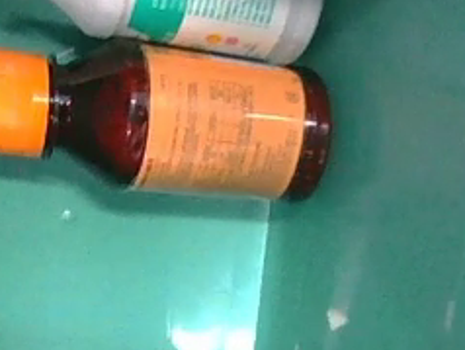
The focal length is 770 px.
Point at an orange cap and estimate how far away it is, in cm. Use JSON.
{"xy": [14, 77], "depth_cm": 20.1}
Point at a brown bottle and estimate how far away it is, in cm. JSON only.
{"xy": [159, 116], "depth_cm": 21.2}
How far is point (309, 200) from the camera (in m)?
0.257
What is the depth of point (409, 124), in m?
0.207
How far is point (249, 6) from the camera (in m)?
0.216
